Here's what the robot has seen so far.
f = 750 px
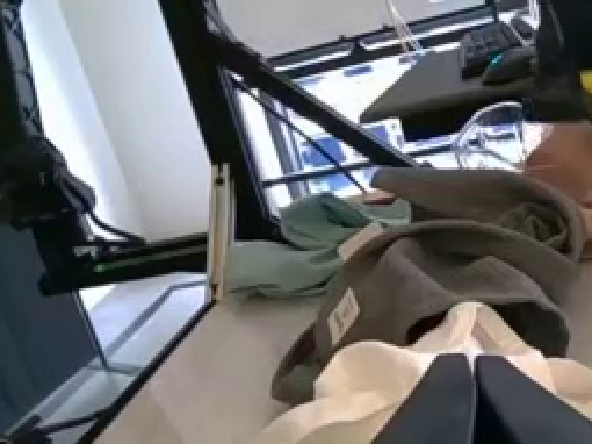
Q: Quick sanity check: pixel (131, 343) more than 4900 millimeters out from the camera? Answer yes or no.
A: No.
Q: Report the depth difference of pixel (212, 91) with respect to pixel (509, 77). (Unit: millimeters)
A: -253 millimeters.
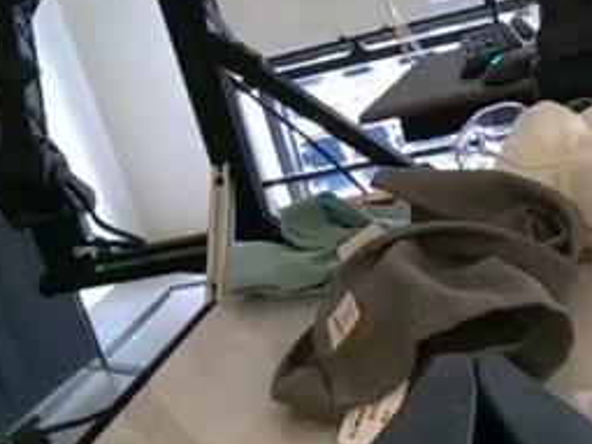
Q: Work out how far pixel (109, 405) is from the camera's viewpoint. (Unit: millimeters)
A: 569 millimeters.
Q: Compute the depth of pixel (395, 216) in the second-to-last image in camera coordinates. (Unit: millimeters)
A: 660 millimeters.
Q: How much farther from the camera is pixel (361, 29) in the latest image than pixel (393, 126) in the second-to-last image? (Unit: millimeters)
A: 2136 millimeters.
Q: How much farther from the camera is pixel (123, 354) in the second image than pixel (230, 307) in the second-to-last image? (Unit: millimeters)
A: 2431 millimeters.
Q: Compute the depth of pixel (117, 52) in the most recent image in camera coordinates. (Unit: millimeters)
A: 3572 millimeters.
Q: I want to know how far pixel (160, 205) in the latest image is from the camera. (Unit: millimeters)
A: 3801 millimeters.
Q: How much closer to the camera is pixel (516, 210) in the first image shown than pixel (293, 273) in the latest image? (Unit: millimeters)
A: 147 millimeters.
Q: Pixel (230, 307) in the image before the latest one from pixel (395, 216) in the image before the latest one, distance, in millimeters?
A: 170 millimeters.
